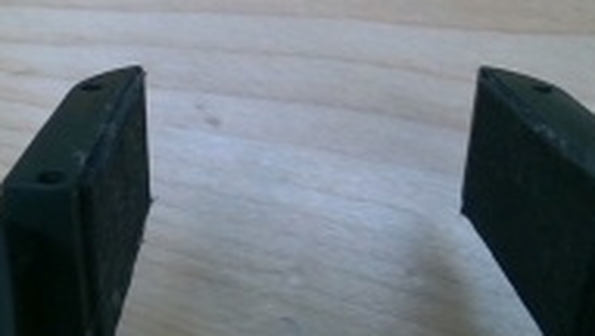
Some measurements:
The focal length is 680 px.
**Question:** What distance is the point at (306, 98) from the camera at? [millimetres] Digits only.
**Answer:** 139

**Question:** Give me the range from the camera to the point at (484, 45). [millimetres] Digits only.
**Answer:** 144

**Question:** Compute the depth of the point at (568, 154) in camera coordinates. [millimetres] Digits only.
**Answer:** 80

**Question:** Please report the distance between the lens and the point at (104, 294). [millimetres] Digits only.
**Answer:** 78

